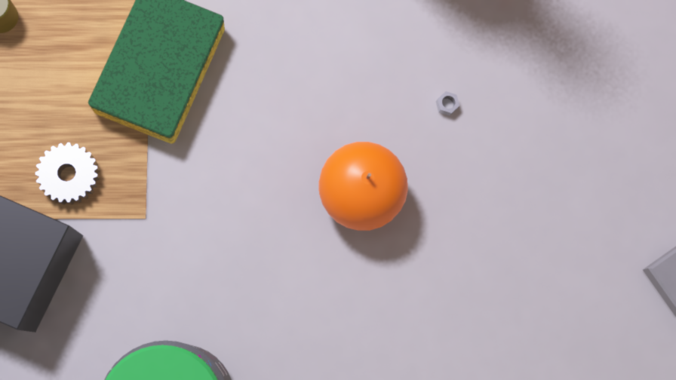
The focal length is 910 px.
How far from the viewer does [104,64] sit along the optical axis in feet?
2.336

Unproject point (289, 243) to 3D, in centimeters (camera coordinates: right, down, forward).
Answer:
(-3.8, 4.2, 69.9)

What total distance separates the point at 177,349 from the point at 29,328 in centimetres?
16.2

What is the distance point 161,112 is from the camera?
0.683 metres

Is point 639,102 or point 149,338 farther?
point 639,102

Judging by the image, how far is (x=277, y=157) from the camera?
2.332 feet

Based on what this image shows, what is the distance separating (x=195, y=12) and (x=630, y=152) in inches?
14.39

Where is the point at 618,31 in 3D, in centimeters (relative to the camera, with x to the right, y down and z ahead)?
(23.4, -13.2, 75.5)

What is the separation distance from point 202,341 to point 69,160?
0.554ft

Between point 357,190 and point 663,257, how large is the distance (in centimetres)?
25.3

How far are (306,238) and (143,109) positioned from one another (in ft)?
0.518

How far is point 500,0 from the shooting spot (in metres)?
0.751

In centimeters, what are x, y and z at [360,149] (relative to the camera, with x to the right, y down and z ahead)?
(1.6, -2.9, 66.1)

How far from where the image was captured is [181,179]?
2.301ft

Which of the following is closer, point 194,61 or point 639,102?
point 194,61

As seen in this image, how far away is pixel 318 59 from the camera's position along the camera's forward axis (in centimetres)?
72.9

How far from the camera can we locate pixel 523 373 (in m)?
0.695

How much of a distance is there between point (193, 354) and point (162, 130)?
0.667 ft

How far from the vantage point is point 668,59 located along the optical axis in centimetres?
75.4

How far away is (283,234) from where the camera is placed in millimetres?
700
